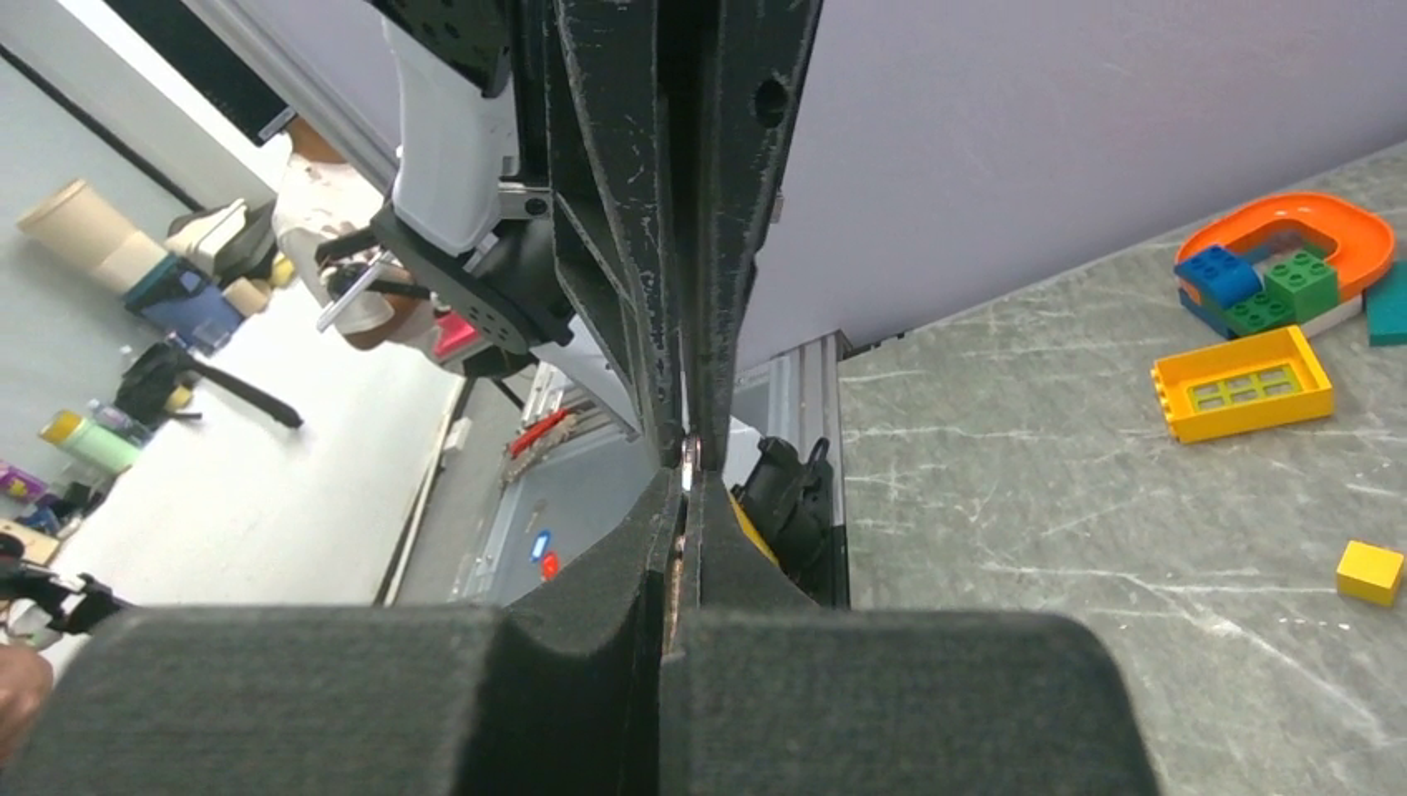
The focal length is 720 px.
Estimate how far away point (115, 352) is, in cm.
238.1
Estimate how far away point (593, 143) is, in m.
0.143
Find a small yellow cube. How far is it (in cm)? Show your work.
Location: (1369, 564)
Opposite edges: (1362, 598), (1376, 547)
Size in pixels = sqrt((1376 - 1362)**2 + (598 - 547)**2) = 53 px
True size ~ 3.2 cm
Distance = focal length * true size / size in pixels = 720 * 3.2 / 53 = 43.5 cm
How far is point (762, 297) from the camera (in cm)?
85.6
